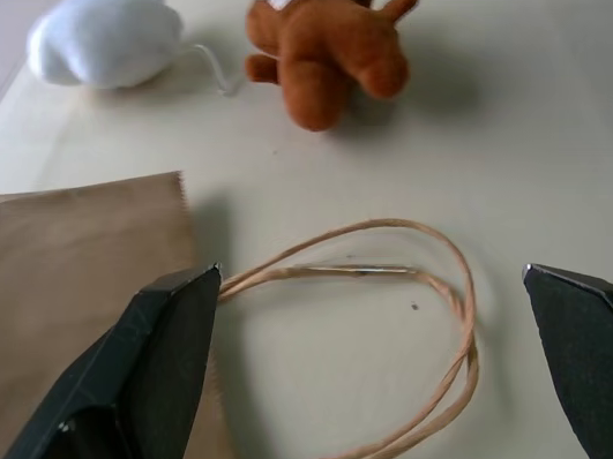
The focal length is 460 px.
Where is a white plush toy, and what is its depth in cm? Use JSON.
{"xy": [112, 35], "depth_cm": 24.0}
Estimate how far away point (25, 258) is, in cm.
18.7
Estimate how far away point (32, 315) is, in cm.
17.3
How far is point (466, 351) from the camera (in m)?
0.156
